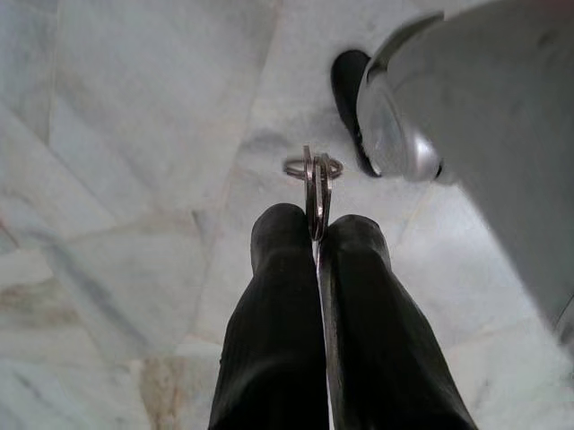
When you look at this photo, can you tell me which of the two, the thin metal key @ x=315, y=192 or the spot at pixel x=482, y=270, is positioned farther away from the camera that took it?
spot at pixel x=482, y=270
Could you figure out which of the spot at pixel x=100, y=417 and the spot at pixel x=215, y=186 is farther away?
spot at pixel x=100, y=417
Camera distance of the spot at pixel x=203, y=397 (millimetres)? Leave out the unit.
835
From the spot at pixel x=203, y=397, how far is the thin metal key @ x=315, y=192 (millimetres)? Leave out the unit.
881
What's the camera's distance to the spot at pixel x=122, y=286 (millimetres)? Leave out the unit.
743
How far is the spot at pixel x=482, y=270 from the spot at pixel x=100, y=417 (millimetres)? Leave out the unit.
949
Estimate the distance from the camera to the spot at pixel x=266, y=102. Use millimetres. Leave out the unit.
582
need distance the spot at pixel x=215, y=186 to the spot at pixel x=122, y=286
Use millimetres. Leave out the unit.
307
